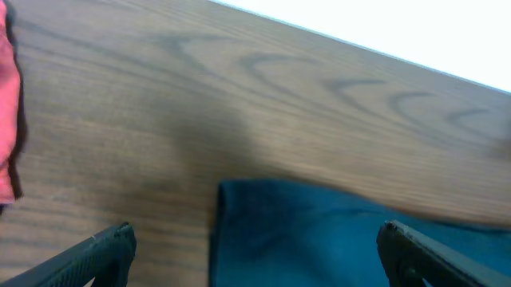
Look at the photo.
[request] In 3D, how far are the fingertips from the navy cloth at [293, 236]?
A) 13.1 cm
B) 3.2 cm
C) 6.5 cm
[reply] A
